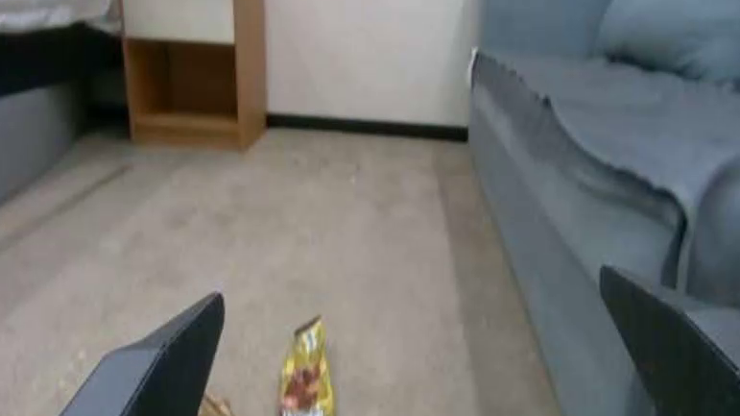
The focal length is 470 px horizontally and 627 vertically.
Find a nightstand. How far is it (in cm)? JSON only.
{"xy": [194, 58], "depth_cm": 183.7}
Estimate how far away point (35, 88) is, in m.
1.29
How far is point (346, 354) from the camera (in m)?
0.76
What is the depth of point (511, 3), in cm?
162.0
